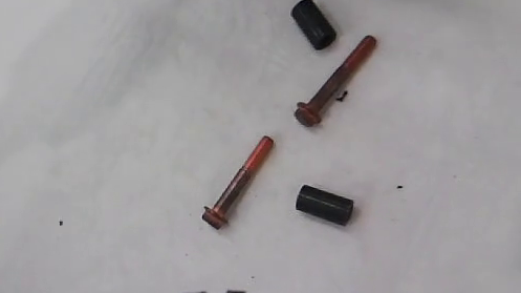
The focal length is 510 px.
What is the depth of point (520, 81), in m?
0.330
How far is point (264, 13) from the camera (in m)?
0.401
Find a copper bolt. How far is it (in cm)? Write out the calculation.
Position in the image: (216, 215)
Edge pixels: (209, 223), (273, 145)
Apparent size = sqrt((273 - 209)^2 + (223 - 145)^2) = 101 px
Real size: about 7.4 cm
Distance from the camera = focal length * real size / apparent size = 510 * 7.4 / 101 = 37.4 cm
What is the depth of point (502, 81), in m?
0.333
